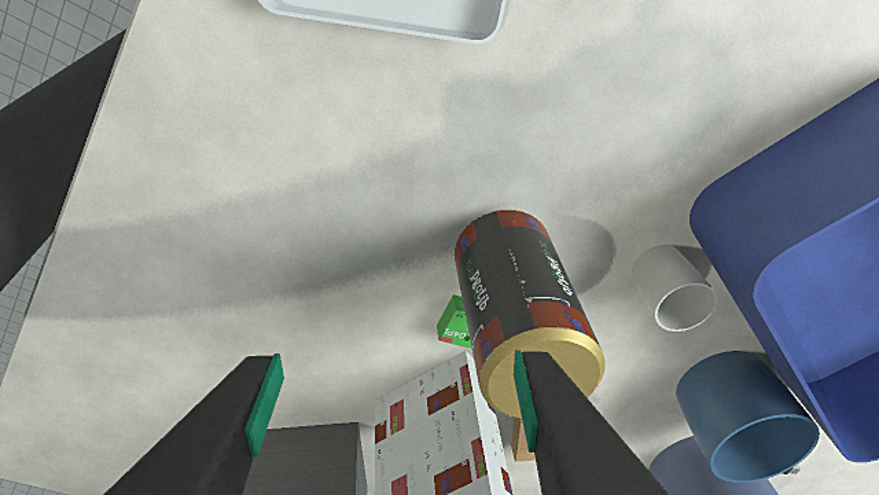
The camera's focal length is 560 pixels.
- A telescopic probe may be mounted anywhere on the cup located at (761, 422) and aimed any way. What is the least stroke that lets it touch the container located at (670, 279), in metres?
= 0.095
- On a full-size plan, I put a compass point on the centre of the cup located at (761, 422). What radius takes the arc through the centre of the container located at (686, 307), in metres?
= 0.157
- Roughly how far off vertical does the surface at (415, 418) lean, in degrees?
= 0
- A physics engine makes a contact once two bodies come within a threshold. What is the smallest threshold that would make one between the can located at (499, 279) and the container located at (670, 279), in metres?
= 0.065
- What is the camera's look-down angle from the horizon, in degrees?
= 55
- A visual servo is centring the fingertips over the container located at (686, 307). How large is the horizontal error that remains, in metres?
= 0.228
